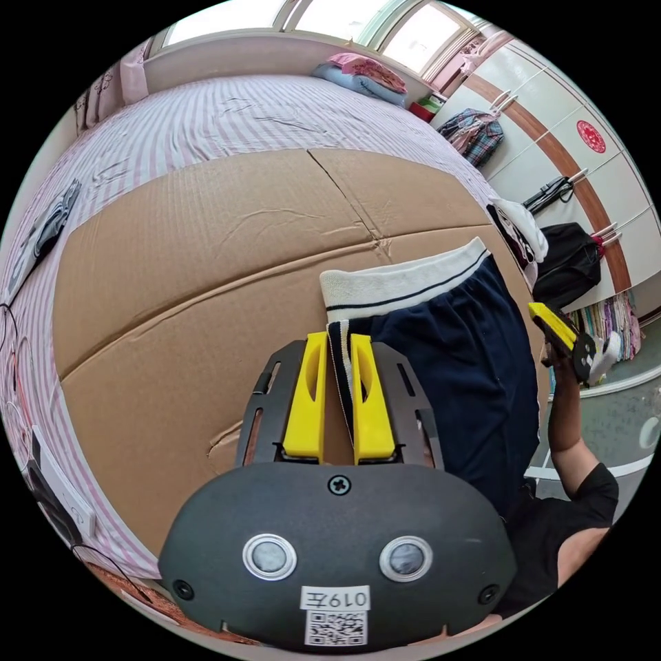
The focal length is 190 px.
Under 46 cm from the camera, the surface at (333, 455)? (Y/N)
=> Y.
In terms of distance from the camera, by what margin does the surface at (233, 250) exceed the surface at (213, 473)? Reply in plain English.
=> The surface at (233, 250) is more remote from the camera than the surface at (213, 473) by 5.7 cm.
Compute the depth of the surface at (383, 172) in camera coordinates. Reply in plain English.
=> The depth of the surface at (383, 172) is 35.1 cm.
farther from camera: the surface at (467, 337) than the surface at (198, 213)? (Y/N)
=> Y.
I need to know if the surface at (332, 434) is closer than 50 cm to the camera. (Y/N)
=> Y.
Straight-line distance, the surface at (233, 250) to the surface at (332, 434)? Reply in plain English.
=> The distance of the surface at (233, 250) from the surface at (332, 434) is about 24.2 cm.
